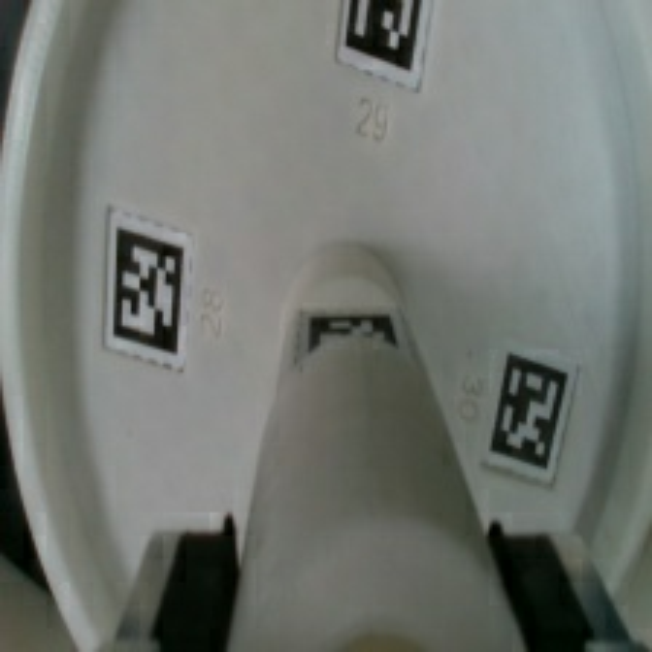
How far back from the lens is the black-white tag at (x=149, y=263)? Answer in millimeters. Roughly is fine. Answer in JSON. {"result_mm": 144}
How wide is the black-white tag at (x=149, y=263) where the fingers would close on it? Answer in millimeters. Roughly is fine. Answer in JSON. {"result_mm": 25}
